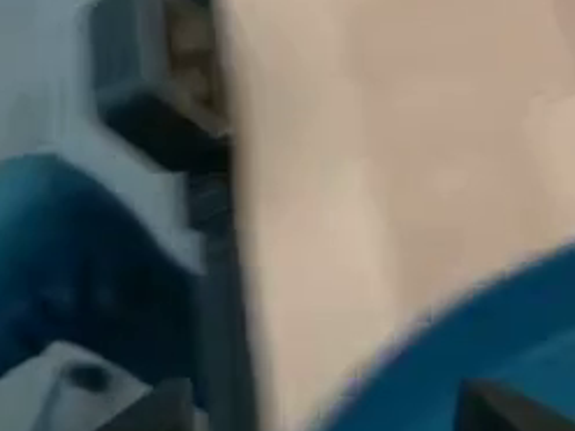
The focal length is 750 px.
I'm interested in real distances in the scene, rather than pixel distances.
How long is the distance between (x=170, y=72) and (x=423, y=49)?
0.257ft

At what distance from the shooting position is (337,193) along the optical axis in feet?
0.765

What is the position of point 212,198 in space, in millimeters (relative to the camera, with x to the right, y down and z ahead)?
(-25, -5, 249)

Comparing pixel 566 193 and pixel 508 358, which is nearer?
pixel 508 358

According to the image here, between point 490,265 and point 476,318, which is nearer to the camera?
point 476,318

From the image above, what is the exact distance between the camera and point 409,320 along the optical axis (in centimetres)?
20.9

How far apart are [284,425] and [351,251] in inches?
2.14

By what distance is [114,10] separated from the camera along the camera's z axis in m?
0.231

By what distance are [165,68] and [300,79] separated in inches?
2.09

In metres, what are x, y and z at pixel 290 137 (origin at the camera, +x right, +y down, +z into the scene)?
(0.001, -0.025, 0.248)

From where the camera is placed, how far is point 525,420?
3.52 inches

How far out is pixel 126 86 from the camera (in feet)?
0.708

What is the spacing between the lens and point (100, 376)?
121.8cm

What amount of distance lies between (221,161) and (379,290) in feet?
0.221

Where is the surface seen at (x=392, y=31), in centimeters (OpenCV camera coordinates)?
(3.3, -5.8, 24.7)

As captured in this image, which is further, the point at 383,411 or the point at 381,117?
the point at 381,117

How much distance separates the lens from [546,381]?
169 millimetres

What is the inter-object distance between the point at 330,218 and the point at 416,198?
27 mm

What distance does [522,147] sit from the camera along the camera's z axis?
0.704 ft

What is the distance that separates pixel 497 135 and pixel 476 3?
0.150 feet

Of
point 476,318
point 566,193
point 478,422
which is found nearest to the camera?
point 478,422

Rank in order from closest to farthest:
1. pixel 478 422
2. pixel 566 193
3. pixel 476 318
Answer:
pixel 478 422 < pixel 476 318 < pixel 566 193

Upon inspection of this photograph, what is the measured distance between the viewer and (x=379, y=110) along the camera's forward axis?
0.238m
